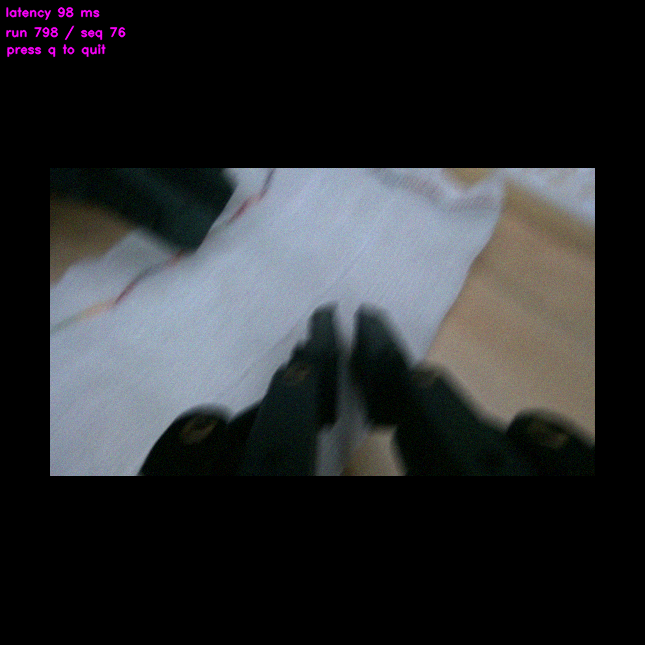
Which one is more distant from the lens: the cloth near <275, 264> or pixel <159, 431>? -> the cloth near <275, 264>
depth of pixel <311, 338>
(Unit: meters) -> approximately 0.081 metres
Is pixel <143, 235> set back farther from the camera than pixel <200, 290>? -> yes
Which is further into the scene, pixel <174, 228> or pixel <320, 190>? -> pixel <320, 190>
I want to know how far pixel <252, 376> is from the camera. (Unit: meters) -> approximately 0.096 metres
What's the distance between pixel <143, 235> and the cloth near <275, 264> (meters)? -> approximately 0.078 metres
